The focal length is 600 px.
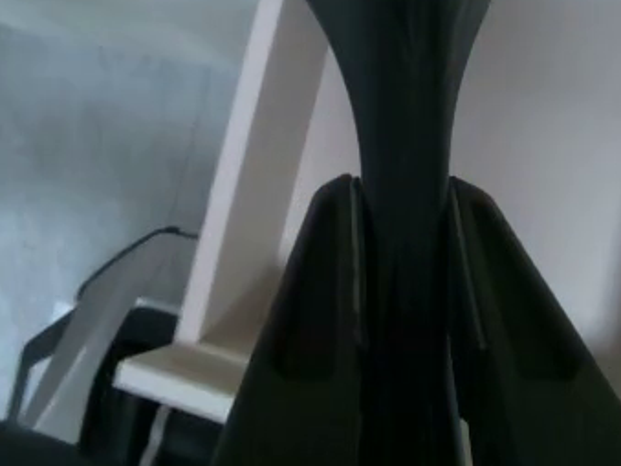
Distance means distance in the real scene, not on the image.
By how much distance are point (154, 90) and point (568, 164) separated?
28.58 inches

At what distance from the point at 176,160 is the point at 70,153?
0.205 meters

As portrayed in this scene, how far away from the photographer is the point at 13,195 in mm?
1105

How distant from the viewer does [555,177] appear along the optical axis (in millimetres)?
494

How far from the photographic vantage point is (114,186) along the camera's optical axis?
104.3cm

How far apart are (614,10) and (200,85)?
2.202 ft

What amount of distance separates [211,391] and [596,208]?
13.34 inches

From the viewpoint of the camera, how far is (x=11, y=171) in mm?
1103

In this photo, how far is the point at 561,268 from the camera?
491mm

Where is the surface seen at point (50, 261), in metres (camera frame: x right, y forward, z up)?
(-0.455, 1.094, -0.049)

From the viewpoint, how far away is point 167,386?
0.413 m

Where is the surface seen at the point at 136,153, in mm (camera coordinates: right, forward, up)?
(-289, 1025, 135)

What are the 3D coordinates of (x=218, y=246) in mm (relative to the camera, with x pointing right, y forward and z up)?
(-70, 475, -10)

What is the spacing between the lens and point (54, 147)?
3.522 ft

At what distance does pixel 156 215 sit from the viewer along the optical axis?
1022 mm

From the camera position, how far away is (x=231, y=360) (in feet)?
1.511

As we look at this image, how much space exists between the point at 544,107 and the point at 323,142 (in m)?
0.205

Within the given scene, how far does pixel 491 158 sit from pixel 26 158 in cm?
88.1
